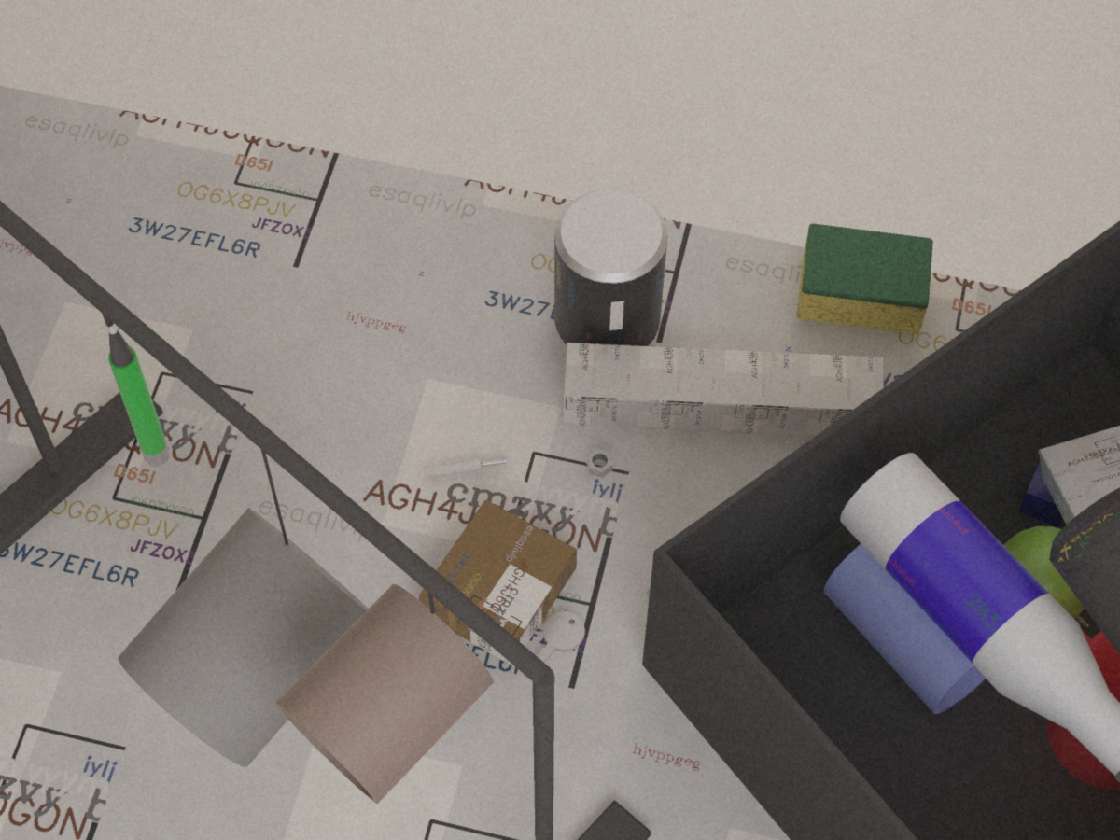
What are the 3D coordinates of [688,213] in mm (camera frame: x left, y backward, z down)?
(-145, -2343, -234)

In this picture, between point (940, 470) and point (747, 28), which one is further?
point (747, 28)

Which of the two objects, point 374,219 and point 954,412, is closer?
point 954,412

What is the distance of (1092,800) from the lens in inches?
50.28

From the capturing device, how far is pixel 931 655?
1261 millimetres

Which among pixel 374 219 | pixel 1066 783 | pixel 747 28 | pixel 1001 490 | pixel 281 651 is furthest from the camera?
pixel 747 28

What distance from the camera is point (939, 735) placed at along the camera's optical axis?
1.30 m

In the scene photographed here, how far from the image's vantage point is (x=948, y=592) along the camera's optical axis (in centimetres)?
118.4

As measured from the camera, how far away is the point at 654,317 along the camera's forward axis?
1.41m

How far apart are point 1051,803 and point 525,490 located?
391 mm

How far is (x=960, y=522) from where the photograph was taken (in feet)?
3.93

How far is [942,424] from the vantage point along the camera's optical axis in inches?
52.93

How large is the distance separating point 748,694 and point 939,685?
0.486ft

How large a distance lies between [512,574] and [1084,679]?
364 millimetres

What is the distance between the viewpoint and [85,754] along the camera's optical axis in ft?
4.24

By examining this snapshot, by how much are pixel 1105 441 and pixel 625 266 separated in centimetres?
32.5

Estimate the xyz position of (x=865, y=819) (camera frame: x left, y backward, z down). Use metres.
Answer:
(-0.167, -1.129, 0.218)
